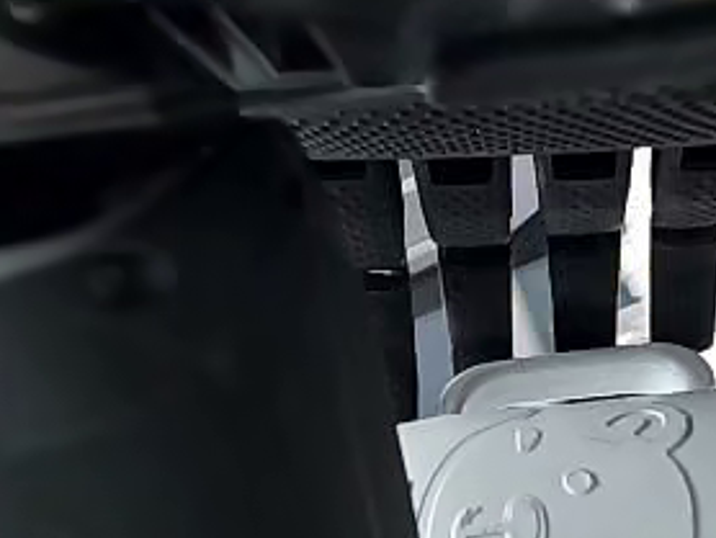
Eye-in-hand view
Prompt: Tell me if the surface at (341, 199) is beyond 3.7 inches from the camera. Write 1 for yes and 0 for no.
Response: 1

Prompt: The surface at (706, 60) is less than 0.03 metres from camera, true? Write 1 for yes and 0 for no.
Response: 0

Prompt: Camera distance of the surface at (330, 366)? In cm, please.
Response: 5.8 centimetres.

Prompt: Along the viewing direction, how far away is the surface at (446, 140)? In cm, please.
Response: 8.7 centimetres.

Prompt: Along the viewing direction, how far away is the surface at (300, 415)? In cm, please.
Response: 5.5 centimetres.

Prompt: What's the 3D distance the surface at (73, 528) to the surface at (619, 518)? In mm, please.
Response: 63 millimetres.

